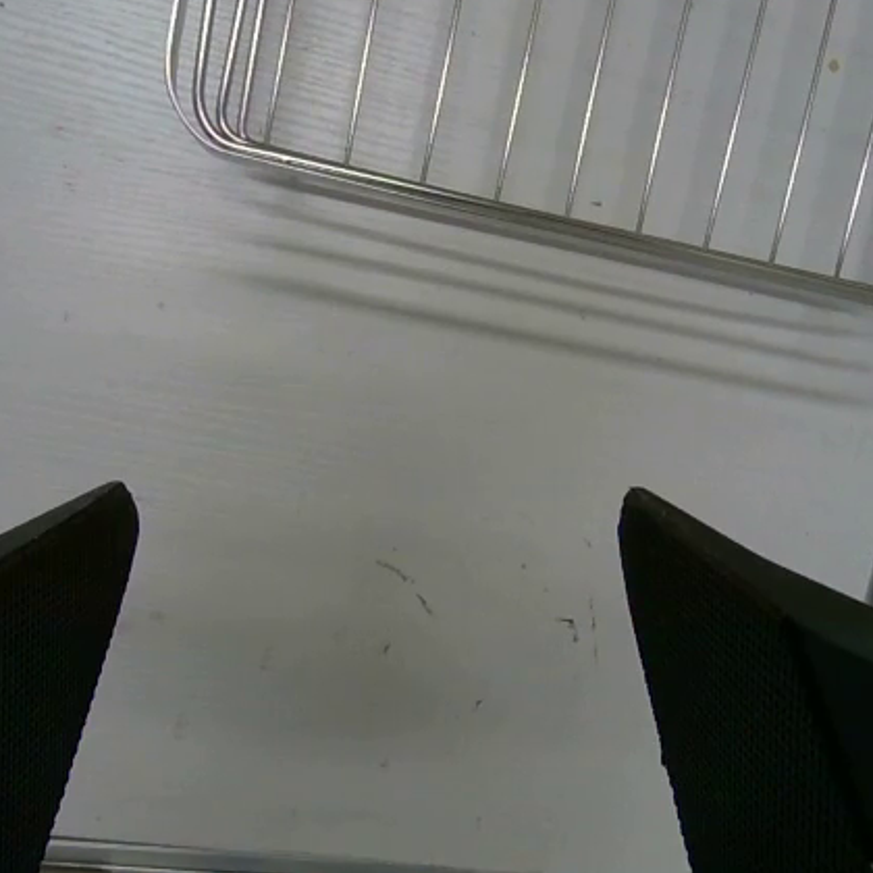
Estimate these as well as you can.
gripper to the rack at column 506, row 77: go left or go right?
right

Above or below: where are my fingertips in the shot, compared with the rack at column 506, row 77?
below

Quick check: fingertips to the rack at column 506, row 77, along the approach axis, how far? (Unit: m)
0.236

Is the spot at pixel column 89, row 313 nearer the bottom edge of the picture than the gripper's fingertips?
no

